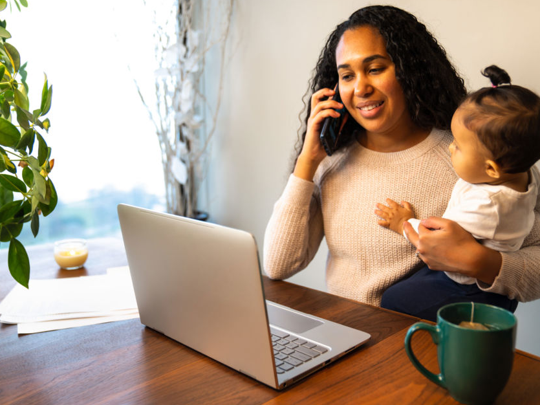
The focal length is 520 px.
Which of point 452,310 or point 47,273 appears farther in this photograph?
point 47,273

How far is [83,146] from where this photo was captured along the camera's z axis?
2601mm

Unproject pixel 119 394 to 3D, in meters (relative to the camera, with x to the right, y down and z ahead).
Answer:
(-0.21, 0.27, 0.74)

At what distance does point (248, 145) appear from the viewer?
9.17 ft

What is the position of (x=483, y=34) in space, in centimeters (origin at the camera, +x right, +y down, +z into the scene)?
(73, -57, 174)

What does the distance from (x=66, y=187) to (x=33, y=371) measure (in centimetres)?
190

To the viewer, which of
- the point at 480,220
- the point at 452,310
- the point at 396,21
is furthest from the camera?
the point at 396,21

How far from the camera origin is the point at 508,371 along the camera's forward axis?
0.63 metres

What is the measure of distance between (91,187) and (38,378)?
6.53ft

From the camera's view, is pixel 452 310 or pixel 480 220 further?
pixel 480 220

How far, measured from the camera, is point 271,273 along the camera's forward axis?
131 centimetres

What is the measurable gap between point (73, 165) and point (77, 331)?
177 centimetres

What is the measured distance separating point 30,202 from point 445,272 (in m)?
0.85

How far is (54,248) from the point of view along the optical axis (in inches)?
57.3

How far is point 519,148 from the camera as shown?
0.93 m

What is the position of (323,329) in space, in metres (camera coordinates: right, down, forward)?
(0.09, 0.22, 0.90)

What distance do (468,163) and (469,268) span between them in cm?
21

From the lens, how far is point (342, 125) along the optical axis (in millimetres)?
1393

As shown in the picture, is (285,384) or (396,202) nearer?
(285,384)

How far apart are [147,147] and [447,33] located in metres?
1.70

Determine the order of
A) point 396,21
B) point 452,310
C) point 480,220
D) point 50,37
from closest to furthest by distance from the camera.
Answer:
point 452,310 < point 480,220 < point 396,21 < point 50,37

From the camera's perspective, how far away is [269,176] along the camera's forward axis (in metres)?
2.71

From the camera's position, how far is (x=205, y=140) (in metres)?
3.08
